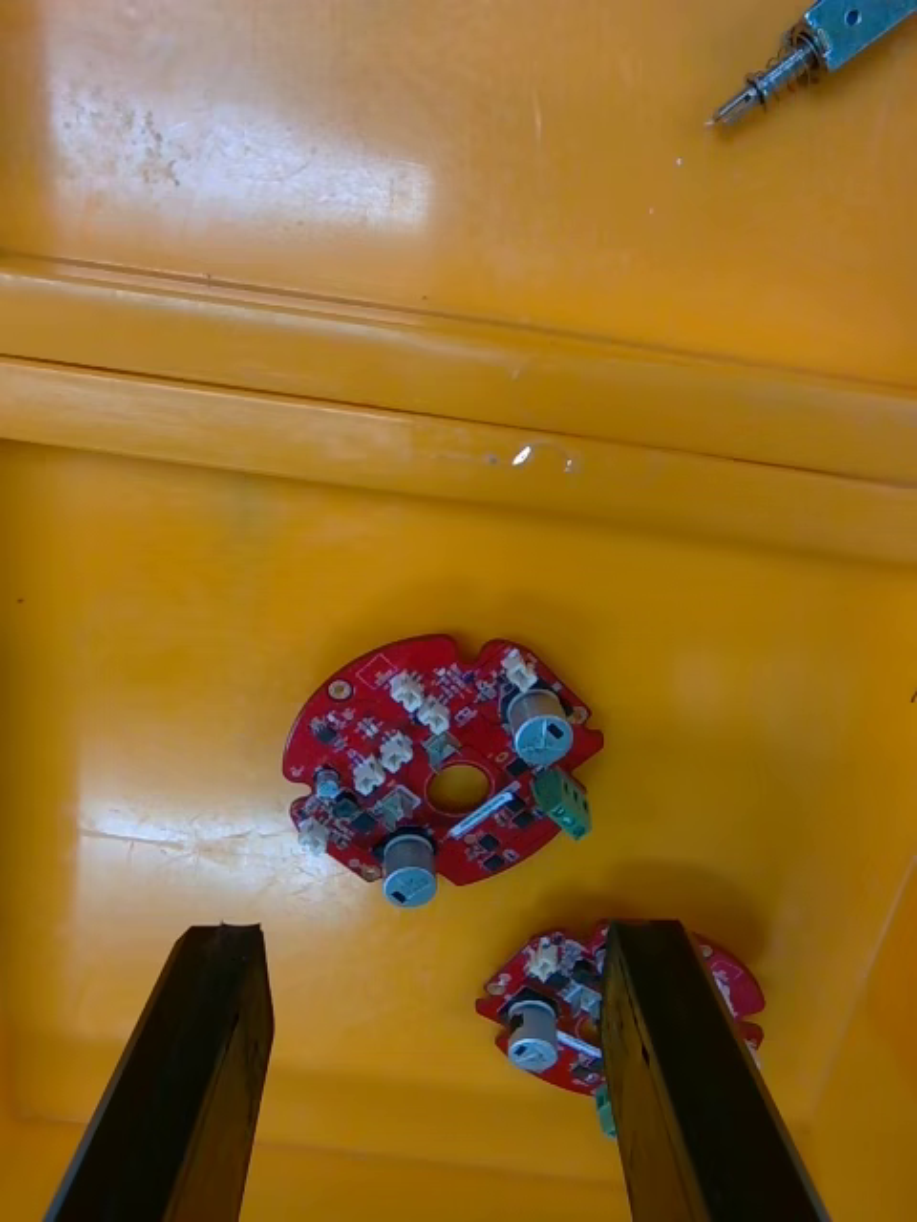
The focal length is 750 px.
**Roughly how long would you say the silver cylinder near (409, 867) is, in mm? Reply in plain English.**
Looks like 21 millimetres.

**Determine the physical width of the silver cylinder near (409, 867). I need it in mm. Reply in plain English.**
15 millimetres wide.

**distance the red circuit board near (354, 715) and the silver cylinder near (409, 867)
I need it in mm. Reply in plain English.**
My estimate is 49 millimetres.

